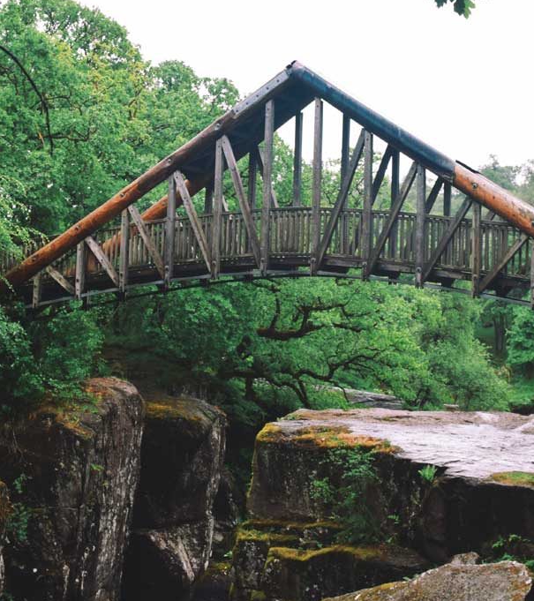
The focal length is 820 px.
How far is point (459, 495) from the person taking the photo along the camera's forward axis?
10.2 m

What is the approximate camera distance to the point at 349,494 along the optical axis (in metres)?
11.0

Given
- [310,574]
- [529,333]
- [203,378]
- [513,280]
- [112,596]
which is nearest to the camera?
[310,574]

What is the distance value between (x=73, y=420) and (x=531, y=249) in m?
8.53

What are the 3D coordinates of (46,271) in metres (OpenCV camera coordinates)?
(-4.60, -0.62, 17.54)

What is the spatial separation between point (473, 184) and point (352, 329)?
8.85 metres

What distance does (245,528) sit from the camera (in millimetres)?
11572

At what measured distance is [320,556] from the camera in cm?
1054

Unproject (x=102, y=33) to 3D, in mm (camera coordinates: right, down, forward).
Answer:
(-5984, -9747, 30235)

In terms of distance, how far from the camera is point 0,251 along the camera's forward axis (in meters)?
15.7

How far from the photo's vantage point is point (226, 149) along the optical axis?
16.4m

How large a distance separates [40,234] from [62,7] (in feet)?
48.9

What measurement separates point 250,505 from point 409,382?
42.0 ft

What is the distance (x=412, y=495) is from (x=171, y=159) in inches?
337

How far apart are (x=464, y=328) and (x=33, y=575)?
20.3 m

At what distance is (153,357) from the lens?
829 inches

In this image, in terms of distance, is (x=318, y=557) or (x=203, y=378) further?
(x=203, y=378)

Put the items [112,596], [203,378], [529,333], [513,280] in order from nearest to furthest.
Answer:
[513,280] < [112,596] < [203,378] < [529,333]

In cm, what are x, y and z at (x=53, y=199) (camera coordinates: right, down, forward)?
(-455, -215, 1785)

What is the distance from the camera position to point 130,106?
25.4 m

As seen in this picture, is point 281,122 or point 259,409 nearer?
point 281,122

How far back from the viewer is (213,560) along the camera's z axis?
19.2 meters

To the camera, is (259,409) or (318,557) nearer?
(318,557)
